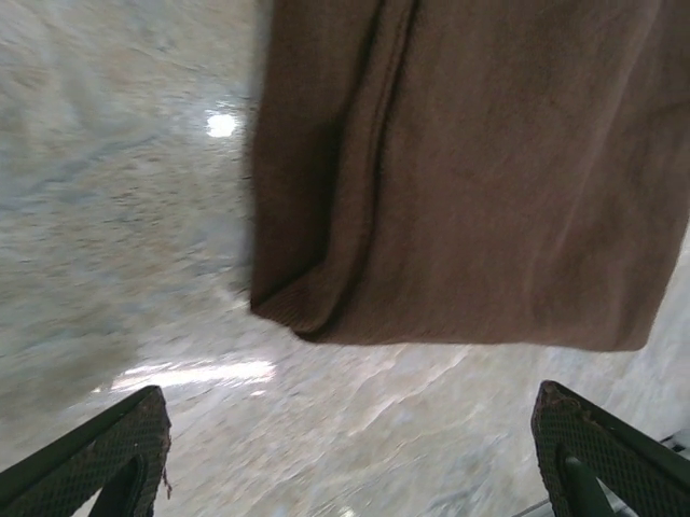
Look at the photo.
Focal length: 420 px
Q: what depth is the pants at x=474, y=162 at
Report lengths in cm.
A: 14.6cm
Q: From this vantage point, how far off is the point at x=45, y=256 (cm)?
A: 9.3cm
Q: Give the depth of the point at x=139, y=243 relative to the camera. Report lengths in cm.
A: 10.3cm
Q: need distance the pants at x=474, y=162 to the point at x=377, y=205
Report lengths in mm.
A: 43mm
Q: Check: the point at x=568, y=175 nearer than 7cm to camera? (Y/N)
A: N
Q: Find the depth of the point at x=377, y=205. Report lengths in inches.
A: 5.0in
